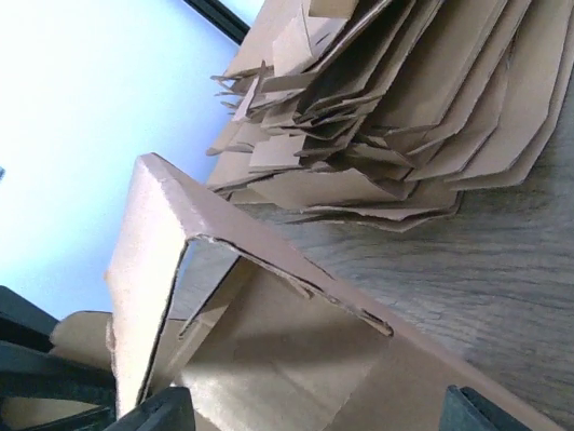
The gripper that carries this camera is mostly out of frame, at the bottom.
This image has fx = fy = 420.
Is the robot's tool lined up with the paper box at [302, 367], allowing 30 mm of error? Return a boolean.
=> True
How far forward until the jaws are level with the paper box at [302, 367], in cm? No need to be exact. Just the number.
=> 4
